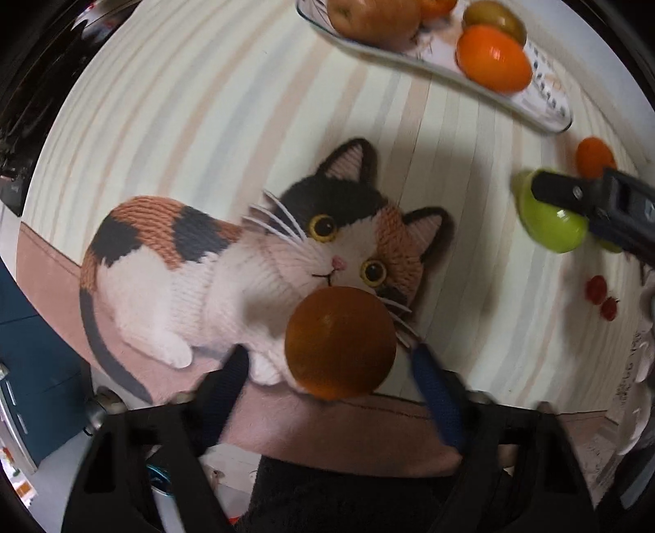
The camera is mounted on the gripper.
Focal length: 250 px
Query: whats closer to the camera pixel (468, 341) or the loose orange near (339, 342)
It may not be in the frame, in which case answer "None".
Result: loose orange near (339, 342)
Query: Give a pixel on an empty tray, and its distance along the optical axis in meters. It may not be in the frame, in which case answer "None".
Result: None
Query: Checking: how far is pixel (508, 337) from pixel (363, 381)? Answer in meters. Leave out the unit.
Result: 0.13
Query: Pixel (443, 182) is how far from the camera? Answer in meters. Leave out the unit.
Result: 0.14
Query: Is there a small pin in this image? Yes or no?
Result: No
